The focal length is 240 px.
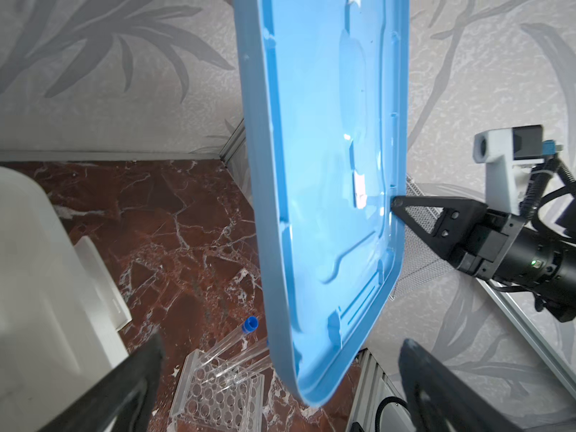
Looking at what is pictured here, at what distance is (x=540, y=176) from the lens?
0.814 feet

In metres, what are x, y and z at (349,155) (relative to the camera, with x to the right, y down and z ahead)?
(0.046, -0.043, 0.184)

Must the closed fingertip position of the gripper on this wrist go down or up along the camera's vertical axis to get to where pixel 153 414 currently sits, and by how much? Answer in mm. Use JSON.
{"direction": "down", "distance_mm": 199}

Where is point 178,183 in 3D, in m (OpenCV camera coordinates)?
(-0.270, -0.075, 0.582)

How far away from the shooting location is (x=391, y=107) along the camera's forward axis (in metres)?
0.27

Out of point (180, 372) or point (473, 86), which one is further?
point (473, 86)

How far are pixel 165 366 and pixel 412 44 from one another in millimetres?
753

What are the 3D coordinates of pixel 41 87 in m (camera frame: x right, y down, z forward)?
(-0.375, -0.183, 0.354)

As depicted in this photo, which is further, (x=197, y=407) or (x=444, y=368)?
(x=197, y=407)

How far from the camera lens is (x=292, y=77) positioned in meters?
0.11

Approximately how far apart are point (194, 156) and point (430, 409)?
0.74 meters

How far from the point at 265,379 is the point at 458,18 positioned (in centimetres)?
77.2

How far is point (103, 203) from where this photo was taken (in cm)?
42.4

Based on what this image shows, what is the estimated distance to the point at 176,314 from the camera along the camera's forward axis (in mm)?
409

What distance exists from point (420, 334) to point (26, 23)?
931 mm

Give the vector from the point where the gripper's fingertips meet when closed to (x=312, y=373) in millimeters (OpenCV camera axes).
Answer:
(18, 35, 48)

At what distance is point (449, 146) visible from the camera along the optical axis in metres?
0.56

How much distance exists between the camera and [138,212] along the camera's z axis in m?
0.46

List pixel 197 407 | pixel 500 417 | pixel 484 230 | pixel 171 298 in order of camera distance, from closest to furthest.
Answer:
pixel 500 417
pixel 484 230
pixel 197 407
pixel 171 298

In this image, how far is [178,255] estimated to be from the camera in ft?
1.55

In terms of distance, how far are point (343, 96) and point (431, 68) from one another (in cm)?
52.0

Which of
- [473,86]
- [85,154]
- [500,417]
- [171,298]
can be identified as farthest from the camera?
[473,86]

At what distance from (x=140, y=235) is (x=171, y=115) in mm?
284

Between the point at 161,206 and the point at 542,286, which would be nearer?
the point at 542,286

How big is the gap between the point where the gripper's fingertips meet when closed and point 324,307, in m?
0.07

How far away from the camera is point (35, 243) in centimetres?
20.0

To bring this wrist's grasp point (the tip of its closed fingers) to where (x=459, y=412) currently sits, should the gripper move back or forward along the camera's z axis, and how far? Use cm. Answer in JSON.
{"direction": "back", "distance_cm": 2.9}
